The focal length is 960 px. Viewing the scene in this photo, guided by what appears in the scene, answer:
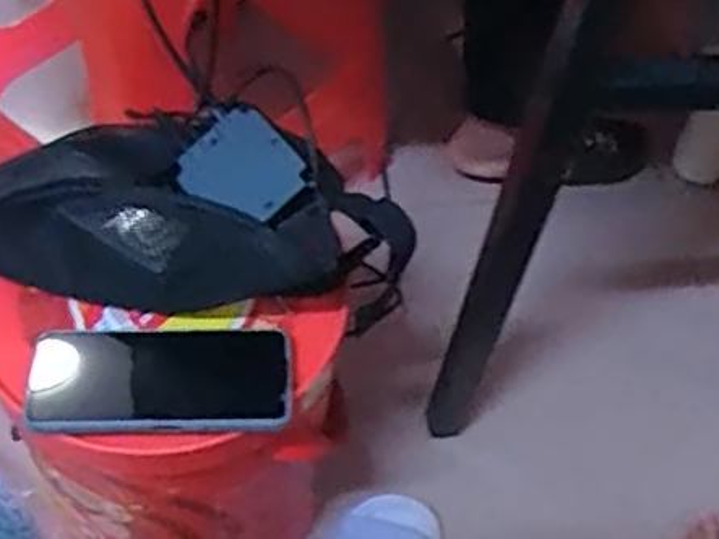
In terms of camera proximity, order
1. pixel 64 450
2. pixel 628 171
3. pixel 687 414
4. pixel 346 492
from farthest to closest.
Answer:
pixel 628 171, pixel 687 414, pixel 346 492, pixel 64 450

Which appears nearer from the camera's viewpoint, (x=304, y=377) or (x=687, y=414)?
(x=304, y=377)

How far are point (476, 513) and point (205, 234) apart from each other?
1.671 ft

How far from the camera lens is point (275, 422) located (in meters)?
0.60

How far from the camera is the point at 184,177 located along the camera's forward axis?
66.3 cm

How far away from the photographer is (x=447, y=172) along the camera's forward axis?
3.823 ft

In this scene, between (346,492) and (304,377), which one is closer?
(304,377)

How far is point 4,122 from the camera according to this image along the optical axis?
1235mm

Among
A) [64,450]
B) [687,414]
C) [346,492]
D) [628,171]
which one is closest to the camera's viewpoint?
[64,450]

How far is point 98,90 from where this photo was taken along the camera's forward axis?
1171 millimetres

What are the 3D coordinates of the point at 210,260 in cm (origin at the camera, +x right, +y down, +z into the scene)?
(-9.9, -0.6, 63.4)

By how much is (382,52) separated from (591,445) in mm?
477

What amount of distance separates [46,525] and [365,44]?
0.57 metres

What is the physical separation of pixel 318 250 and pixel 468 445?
442 mm

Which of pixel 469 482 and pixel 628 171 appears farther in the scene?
pixel 628 171

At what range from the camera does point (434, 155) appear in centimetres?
115.3

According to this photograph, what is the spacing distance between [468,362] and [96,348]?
33.0 centimetres

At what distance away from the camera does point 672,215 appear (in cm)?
116.8

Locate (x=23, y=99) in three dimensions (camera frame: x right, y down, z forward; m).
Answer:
(-0.419, -0.211, 1.188)

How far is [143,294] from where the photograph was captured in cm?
65.0

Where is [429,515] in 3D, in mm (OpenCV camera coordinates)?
(68, 241, 942)

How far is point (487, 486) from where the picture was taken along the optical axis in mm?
1011

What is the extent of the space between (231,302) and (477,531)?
18.31 inches
